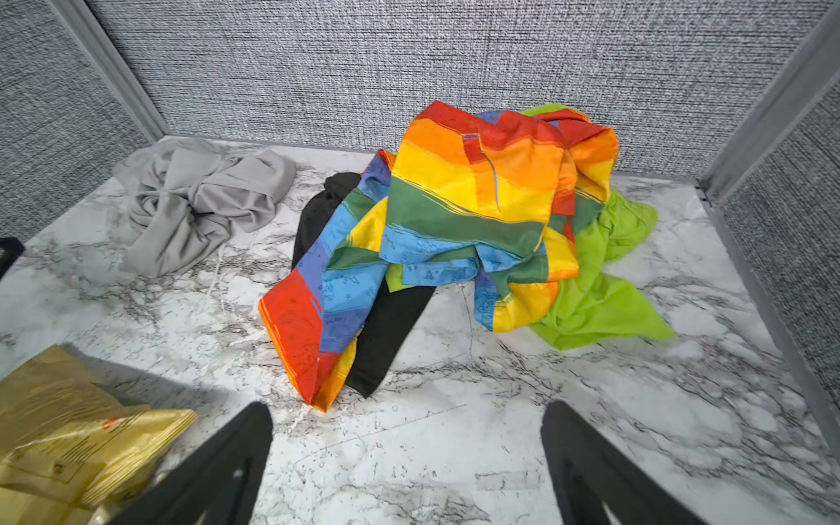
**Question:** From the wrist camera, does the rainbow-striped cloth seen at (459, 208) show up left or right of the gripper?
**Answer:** right

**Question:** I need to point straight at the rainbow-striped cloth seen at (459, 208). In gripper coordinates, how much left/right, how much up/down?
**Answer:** 65 millimetres right, then 26 millimetres down

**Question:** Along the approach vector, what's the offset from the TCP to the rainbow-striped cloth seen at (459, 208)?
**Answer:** 270 millimetres

